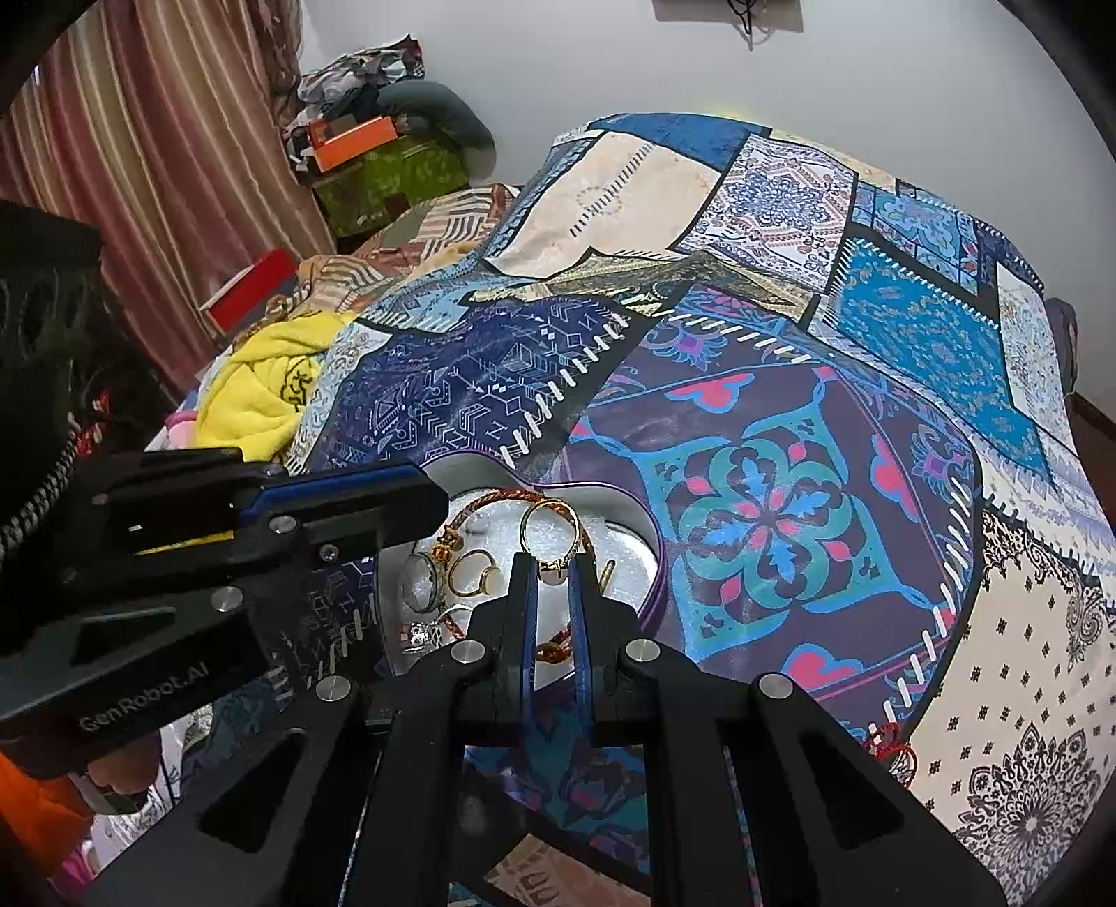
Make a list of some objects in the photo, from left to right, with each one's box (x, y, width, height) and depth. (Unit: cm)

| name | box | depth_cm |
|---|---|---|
| yellow cloth | [193, 312, 163, 149] | 37.7 |
| red box | [202, 248, 95, 88] | 83.8 |
| orange box | [314, 117, 84, 55] | 99.8 |

